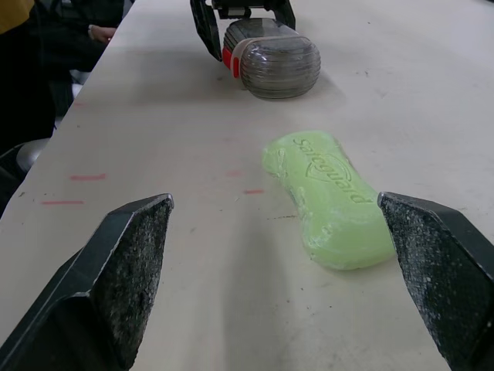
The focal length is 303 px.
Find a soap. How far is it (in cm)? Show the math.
Pixel: (332, 197)
Edge pixels: (299, 216), (366, 182)
Size in the image = sqrt((366 - 299)**2 + (216 - 182)**2) = 75 px
Actual size ~ 3.9 cm
Depth = focal length * actual size / size in the image = 303 * 3.9 / 75 = 15.8 cm
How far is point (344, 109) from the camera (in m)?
0.250
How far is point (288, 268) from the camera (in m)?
0.137
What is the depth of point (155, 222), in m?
0.087
